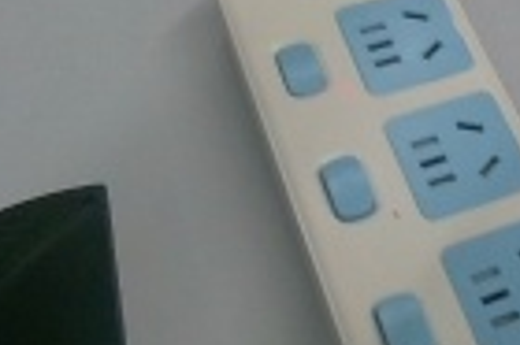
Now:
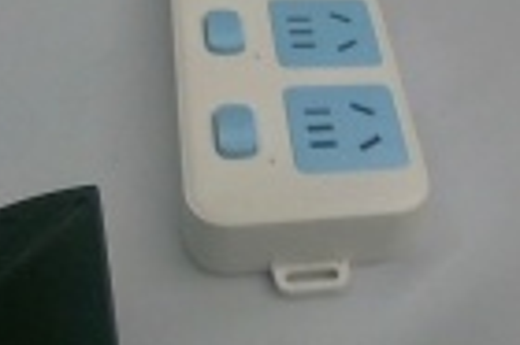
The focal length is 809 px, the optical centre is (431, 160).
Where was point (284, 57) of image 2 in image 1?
[425, 205]
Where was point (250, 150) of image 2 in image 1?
out of view
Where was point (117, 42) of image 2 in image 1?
[211, 191]
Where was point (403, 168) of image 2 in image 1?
out of view
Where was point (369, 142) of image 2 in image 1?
out of view
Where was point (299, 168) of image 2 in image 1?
out of view
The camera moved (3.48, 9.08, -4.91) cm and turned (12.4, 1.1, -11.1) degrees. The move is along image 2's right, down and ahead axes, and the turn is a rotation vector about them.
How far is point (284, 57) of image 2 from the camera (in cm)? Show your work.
In image 1: (425, 205)
Lens distortion: small
Without the rotation = (425, 205) rotated by (-12.4, -1.1, 11.1) degrees = (383, 381)
Shift in y = 381 - 57 = 324 px
Pixels from centre = 381 - 160 = 221 px
Depth = (focal length * move down - pixels from centre * move ahead) / shift = (809 * 9.08 - 221 * (-4.91)) / 324 = (7345.72 - (-1085.11)) / 324 = 8430.83 / 324 = 26.0 cm
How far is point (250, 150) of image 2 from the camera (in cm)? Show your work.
In image 1: out of view, so can't triangulate
Depth by eye ≈ 23.4 cm
